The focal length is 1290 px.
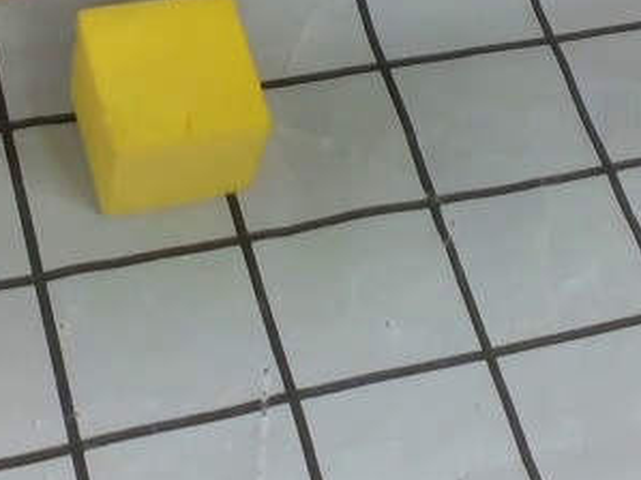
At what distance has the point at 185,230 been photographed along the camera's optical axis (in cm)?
31.7

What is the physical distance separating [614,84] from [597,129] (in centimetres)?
1.7

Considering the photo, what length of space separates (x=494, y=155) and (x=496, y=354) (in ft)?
0.188

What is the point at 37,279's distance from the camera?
304 mm

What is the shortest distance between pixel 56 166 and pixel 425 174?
9.5 cm

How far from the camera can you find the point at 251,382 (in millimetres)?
302

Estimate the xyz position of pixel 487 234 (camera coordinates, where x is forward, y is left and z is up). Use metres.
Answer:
(0.333, -0.043, 0.001)

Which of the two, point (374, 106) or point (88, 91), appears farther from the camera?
point (374, 106)

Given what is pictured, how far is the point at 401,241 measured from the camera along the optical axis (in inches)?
12.88

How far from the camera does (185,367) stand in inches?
11.85

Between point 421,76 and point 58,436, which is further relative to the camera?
point 421,76

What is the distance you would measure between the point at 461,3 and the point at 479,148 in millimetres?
48

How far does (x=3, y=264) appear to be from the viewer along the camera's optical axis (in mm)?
304

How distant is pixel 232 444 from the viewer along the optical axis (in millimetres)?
295

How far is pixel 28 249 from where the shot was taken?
30.7 cm

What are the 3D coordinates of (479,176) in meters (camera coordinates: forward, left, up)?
(0.341, -0.042, 0.017)

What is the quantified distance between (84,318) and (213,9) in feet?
0.257

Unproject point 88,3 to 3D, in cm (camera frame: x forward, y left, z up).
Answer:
(34.2, 6.2, 6.3)

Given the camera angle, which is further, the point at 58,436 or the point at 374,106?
the point at 374,106

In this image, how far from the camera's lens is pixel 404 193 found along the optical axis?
334 millimetres

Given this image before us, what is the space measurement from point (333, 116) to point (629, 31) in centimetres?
9.4
